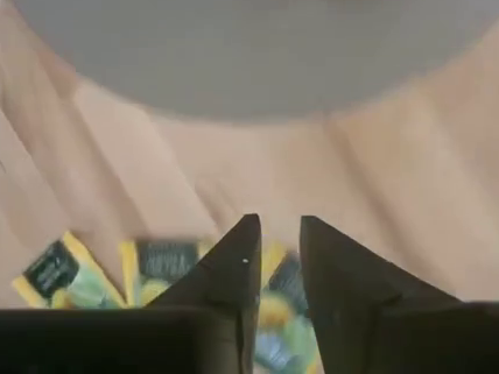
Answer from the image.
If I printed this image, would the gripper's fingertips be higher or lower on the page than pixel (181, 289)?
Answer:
higher
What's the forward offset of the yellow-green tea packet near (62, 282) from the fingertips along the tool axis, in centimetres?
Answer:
12.6
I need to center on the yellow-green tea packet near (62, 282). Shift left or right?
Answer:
left
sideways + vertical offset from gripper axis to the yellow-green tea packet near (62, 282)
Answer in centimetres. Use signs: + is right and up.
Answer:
-14.3, -11.5
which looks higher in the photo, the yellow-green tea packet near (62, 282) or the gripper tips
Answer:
the gripper tips
